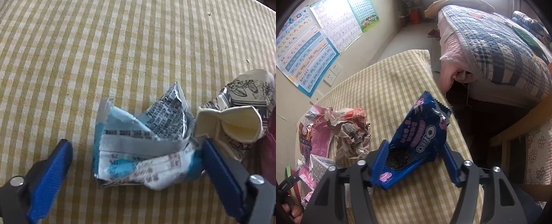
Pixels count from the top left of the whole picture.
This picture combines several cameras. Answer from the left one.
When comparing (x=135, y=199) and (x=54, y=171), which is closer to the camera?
(x=54, y=171)

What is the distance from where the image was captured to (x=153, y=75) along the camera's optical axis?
15.1 cm

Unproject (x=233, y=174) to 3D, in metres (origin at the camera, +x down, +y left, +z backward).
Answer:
(0.029, -0.042, -0.076)

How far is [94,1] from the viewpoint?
15.5cm

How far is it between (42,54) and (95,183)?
0.103m

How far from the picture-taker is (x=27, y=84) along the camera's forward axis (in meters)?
0.125

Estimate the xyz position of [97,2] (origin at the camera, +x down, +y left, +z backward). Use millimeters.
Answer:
(-101, 38, -155)

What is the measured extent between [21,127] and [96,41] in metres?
0.088

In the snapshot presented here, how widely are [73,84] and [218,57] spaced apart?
13.6 cm

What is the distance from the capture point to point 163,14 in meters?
0.169

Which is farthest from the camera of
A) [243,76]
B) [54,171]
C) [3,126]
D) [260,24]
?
[260,24]

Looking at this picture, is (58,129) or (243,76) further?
(243,76)

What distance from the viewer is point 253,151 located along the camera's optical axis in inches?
6.10

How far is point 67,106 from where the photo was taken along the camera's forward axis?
5.10 inches

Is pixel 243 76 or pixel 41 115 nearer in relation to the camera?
pixel 41 115

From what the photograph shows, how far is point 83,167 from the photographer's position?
123mm

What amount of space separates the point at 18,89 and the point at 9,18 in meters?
0.072

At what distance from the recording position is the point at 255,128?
10.9cm

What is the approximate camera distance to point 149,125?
0.371 feet

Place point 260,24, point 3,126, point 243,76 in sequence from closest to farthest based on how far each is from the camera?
point 3,126 < point 243,76 < point 260,24

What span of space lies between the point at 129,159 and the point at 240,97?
9.8cm

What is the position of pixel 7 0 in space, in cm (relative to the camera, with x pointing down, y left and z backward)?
(-10.7, 13.3, -13.7)

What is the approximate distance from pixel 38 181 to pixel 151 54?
12.6 cm
